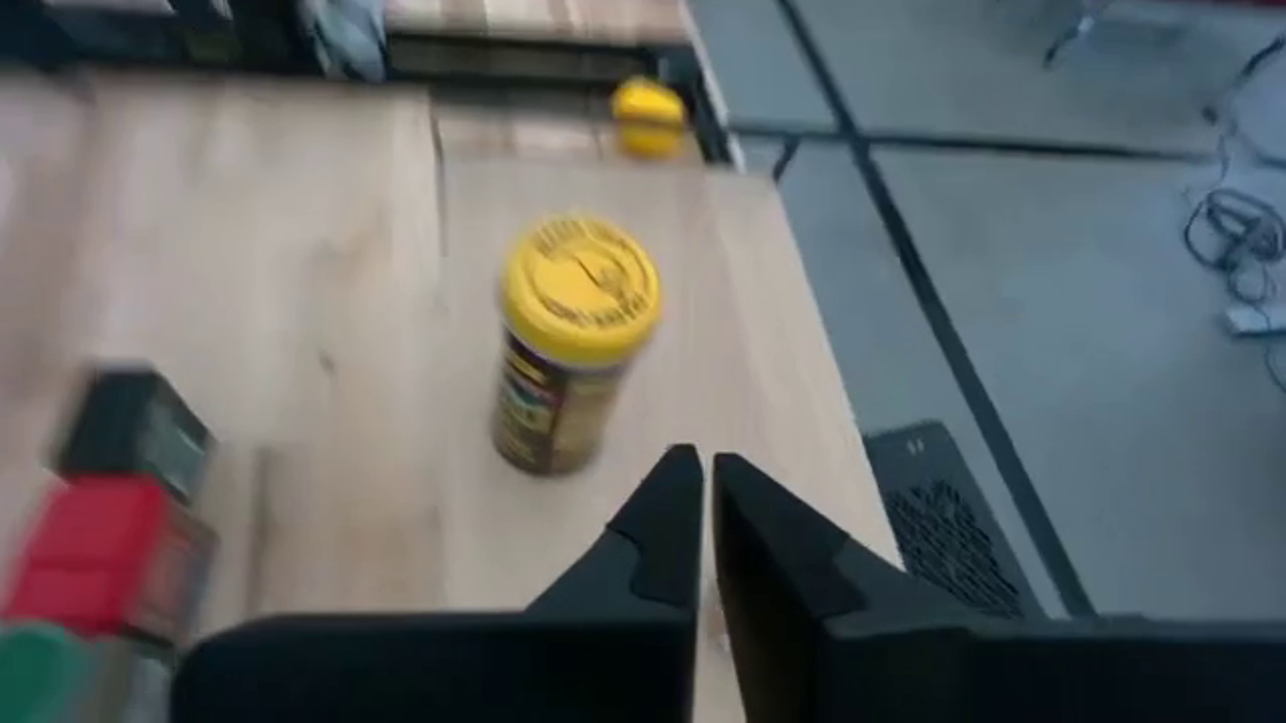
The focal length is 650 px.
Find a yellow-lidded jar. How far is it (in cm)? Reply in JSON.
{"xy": [577, 284], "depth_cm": 19.0}
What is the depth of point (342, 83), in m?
0.555
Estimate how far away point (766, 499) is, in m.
0.084
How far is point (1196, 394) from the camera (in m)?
1.747
